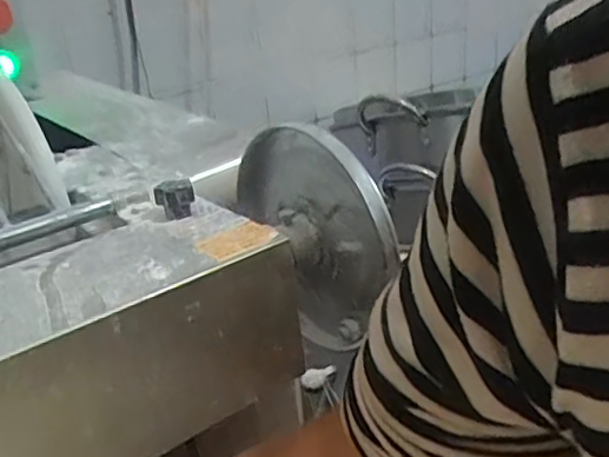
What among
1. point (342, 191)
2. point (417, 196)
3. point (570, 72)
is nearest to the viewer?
point (570, 72)

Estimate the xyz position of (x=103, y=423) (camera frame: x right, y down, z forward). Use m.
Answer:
(-0.097, 0.094, 0.327)

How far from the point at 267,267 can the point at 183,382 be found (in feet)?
0.241

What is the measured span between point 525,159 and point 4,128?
0.363 metres

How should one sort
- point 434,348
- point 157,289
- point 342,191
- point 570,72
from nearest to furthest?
point 570,72 → point 434,348 → point 157,289 → point 342,191

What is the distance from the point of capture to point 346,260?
0.412 metres

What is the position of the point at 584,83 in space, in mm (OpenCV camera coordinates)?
(86, -45, 206)

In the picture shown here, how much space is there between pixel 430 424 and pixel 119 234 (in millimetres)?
207

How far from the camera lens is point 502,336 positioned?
25.0cm

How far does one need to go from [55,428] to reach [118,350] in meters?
0.044

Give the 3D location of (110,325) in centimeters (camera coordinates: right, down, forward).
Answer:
(-9.0, 4.5, 31.6)

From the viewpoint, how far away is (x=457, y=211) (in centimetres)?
25.3

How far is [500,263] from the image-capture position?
0.243 m

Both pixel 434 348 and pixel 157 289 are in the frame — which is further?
pixel 157 289

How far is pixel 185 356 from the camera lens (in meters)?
0.348

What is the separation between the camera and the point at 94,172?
1.648 feet

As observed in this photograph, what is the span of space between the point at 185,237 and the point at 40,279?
79mm

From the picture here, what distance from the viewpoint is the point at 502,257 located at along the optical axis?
9.53 inches

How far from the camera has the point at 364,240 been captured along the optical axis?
0.391 m

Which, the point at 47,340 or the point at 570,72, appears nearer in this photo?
the point at 570,72

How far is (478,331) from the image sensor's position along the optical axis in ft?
0.837

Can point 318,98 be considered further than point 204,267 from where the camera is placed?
Yes

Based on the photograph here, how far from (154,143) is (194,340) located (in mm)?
256
